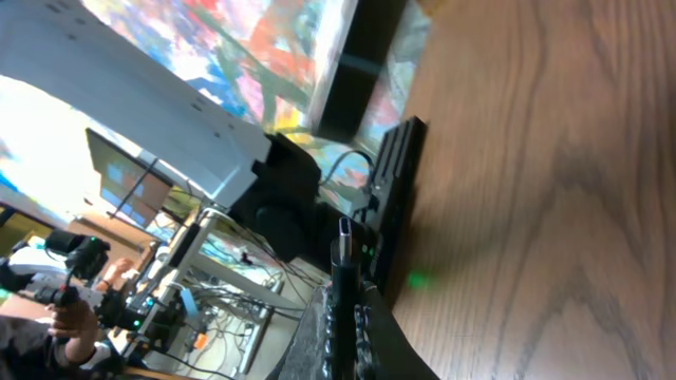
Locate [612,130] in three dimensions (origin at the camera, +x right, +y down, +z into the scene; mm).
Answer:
(195, -41, 239)

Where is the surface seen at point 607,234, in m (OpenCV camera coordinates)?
(0.165, 0.028, 0.205)

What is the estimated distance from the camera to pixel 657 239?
0.18 meters

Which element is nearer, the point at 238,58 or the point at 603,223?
the point at 603,223

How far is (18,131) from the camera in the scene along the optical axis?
2210mm

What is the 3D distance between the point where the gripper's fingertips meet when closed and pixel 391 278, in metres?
0.26

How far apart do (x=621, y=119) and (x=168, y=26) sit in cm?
112.1

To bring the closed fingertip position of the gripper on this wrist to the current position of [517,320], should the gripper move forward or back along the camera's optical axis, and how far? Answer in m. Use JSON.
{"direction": "forward", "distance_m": 0.125}

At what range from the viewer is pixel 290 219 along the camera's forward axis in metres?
0.30

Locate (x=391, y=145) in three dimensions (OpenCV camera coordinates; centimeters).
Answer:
(7.4, -5.7, 45.3)

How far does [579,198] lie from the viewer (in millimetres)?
231

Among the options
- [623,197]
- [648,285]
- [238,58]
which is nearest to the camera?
[648,285]

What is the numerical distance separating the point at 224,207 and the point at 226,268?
4.600 feet

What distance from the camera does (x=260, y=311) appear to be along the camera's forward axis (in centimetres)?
249.4

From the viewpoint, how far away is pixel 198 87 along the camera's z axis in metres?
1.18

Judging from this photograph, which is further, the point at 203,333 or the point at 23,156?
the point at 203,333

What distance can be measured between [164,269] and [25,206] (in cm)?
327.8

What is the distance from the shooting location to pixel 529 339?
0.21 meters

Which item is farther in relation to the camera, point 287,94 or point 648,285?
point 287,94

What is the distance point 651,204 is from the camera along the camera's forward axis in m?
0.20

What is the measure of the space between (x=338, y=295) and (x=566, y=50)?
1.170 ft

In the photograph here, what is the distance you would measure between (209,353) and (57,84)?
126.08 inches

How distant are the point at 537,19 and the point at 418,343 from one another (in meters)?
0.37

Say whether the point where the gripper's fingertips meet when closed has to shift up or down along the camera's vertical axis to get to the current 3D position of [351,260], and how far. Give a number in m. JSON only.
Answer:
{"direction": "up", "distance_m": 0.017}

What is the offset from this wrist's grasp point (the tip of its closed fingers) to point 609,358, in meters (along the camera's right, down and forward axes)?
(0.140, 0.052, 0.078)

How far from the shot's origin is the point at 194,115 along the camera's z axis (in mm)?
263

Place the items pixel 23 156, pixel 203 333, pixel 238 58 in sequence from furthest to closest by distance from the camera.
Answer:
1. pixel 203 333
2. pixel 23 156
3. pixel 238 58
